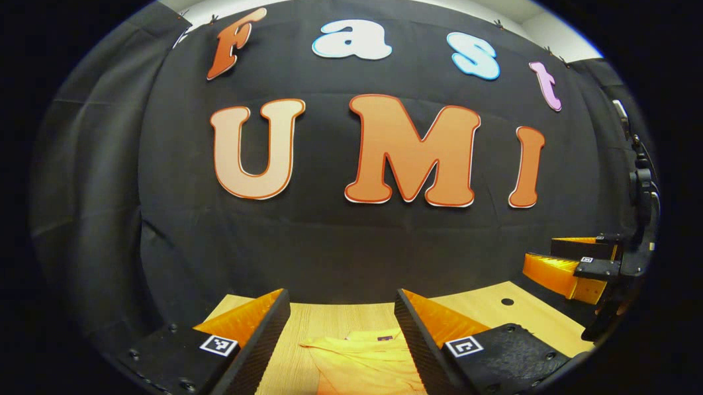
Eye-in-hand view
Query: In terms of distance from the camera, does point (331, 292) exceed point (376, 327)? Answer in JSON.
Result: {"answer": true}
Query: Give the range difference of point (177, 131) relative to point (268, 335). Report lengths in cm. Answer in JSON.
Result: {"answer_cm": 39.8}
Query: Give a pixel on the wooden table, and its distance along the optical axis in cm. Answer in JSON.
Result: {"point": [501, 315], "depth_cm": 45.8}
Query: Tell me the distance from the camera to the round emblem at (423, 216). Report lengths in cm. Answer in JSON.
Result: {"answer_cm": null}
